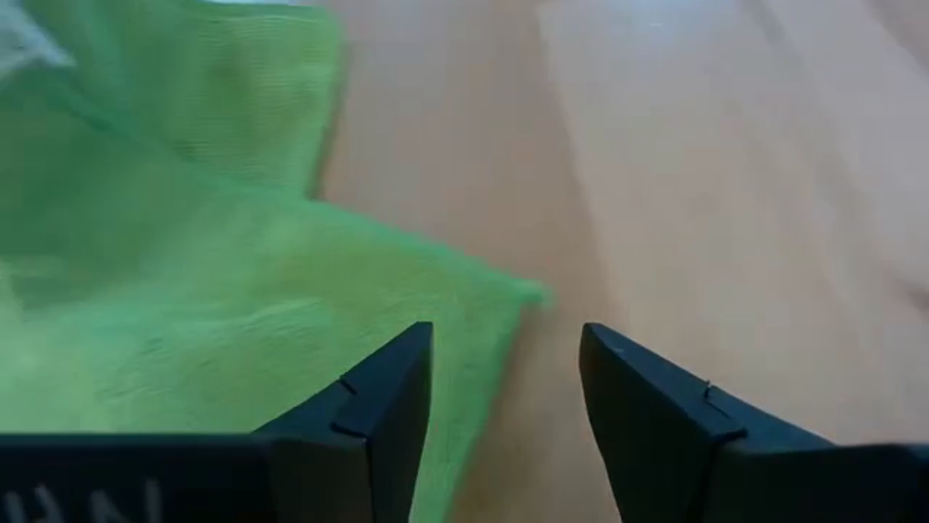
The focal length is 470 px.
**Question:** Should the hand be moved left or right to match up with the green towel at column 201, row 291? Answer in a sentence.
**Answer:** For the green towel, it's left.

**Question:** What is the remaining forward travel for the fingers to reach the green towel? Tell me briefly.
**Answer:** About 54 millimetres, forward only.

